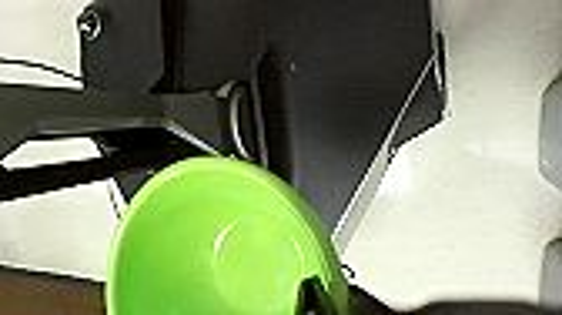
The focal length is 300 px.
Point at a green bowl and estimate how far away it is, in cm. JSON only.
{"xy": [225, 242], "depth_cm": 18.1}
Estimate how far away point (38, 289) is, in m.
1.364
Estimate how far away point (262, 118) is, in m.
0.408
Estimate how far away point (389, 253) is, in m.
0.698
